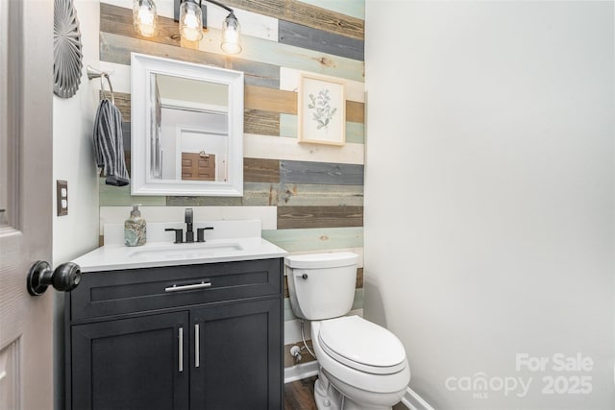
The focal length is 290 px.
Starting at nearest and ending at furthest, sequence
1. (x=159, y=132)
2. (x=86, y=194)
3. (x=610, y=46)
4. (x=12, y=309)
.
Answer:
(x=12, y=309)
(x=610, y=46)
(x=86, y=194)
(x=159, y=132)

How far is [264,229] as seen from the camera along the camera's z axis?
5.77ft

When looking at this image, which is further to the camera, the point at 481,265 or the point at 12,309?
the point at 481,265

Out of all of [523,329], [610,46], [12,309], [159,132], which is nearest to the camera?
[12,309]

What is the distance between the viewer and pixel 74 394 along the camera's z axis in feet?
3.31

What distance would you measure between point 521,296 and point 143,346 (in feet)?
4.76

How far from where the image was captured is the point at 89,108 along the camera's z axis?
1.32 m

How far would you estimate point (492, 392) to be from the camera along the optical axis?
3.89ft

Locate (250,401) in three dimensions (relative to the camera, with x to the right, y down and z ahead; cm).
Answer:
(-25, 86, 126)

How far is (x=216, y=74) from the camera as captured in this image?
163cm

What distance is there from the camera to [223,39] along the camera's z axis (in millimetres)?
1563

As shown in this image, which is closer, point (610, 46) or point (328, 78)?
point (610, 46)

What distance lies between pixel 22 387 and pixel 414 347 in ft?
5.24

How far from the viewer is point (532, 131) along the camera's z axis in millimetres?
1058

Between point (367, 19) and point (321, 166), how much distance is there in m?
1.08

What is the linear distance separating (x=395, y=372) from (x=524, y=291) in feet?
1.93

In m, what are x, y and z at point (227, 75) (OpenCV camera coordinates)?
(-0.46, -0.75, 1.65)

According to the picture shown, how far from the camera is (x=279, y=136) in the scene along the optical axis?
1.79 metres

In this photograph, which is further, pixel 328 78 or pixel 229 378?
pixel 328 78

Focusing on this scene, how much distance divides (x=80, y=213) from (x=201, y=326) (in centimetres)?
70

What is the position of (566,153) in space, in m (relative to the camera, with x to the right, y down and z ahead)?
(0.87, -0.17, 0.97)

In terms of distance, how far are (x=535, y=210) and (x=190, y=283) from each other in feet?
4.40

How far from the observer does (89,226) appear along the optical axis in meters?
1.32
